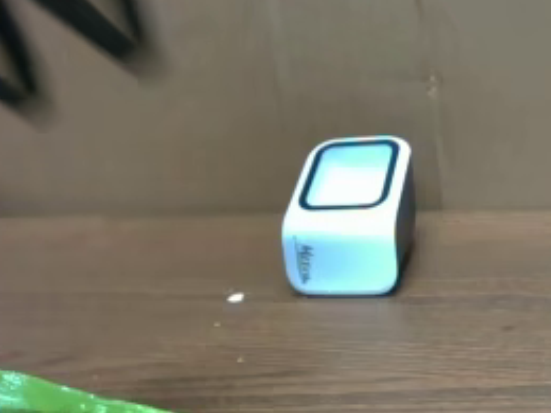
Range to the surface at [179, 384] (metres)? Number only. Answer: 0.466
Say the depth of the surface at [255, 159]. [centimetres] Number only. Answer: 71.4
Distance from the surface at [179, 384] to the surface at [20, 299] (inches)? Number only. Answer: 9.5
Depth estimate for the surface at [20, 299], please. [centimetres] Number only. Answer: 64.6
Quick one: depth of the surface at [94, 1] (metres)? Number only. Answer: 0.269
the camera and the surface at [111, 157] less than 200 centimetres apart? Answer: Yes.
